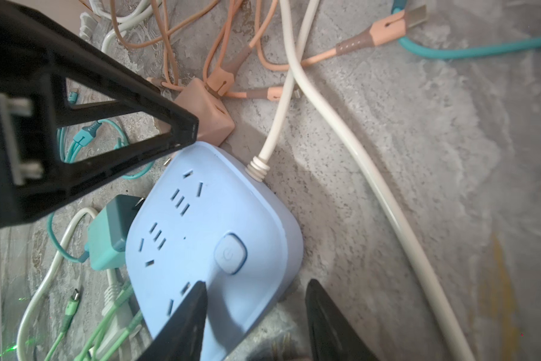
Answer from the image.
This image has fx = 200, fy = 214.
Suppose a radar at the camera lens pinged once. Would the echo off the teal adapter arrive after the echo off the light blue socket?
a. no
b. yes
b
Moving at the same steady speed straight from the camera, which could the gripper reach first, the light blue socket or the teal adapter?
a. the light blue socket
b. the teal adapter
a
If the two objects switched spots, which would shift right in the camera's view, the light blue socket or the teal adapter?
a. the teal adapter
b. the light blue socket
a
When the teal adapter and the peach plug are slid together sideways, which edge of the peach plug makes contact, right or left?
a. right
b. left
b
